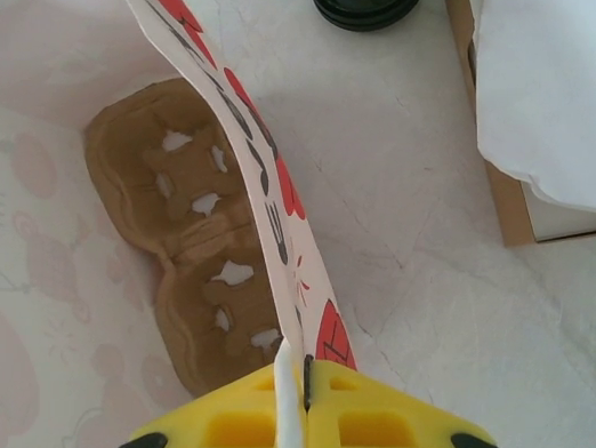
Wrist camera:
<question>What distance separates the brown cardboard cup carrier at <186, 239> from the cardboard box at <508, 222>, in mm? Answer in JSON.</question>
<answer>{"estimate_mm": 223}</answer>
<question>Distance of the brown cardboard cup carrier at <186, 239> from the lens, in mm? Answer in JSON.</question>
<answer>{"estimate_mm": 315}</answer>
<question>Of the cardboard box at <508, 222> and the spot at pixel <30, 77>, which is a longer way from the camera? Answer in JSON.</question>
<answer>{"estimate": "cardboard box at <508, 222>"}</answer>
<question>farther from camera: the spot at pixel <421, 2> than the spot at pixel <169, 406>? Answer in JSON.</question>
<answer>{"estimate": true}</answer>
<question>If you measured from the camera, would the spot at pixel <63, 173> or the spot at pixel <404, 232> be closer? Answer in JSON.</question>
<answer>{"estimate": "spot at pixel <63, 173>"}</answer>
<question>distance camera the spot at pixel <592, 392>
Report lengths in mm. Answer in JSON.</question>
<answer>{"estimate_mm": 306}</answer>
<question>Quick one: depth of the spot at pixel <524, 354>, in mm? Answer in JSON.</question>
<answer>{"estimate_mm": 315}</answer>
